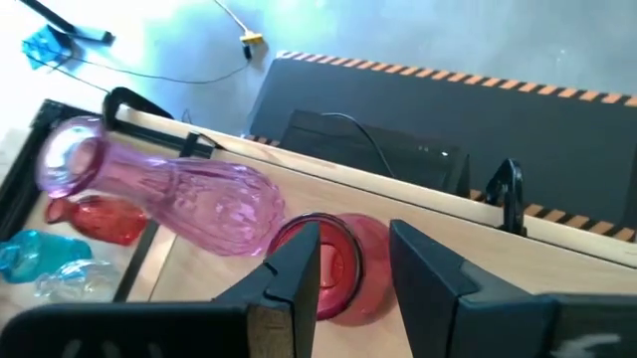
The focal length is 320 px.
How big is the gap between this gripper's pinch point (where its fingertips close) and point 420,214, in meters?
0.127

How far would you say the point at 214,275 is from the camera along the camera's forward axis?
25.6 centimetres

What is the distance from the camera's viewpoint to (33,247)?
421mm

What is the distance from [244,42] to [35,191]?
132.8 cm

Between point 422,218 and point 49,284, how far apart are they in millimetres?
464

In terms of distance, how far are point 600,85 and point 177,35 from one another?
81.50 inches

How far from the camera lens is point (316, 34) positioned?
1.590 meters

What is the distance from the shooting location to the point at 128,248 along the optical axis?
0.473m

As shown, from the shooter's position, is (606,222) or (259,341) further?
(606,222)

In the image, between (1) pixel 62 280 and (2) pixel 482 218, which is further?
(1) pixel 62 280

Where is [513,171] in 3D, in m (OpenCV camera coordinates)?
(0.181, -0.007, 0.309)

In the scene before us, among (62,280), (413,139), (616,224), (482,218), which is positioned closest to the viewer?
(482,218)

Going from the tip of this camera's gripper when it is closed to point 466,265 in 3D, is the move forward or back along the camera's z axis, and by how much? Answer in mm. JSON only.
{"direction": "back", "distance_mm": 37}

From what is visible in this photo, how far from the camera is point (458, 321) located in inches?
2.40

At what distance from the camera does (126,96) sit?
1.790ft

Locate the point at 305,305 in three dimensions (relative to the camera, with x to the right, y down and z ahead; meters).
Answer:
(-0.004, 0.027, 0.069)

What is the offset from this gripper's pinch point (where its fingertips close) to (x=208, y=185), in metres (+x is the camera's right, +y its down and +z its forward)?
(-0.080, -0.015, 0.084)

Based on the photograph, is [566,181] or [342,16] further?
[342,16]

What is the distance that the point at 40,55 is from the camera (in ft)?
7.200

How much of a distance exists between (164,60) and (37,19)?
1.231 m

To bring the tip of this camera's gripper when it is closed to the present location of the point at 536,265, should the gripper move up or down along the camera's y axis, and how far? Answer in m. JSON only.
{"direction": "down", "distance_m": 0.034}

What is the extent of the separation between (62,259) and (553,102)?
4.686 feet

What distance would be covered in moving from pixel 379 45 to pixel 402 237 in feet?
4.988

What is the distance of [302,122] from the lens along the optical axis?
87.5cm

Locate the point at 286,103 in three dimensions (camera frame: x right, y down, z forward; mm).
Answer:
(-180, -345, 1485)

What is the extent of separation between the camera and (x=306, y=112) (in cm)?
88.4

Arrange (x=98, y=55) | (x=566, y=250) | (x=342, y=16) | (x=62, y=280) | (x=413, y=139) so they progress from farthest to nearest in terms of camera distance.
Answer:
(x=98, y=55)
(x=342, y=16)
(x=413, y=139)
(x=62, y=280)
(x=566, y=250)
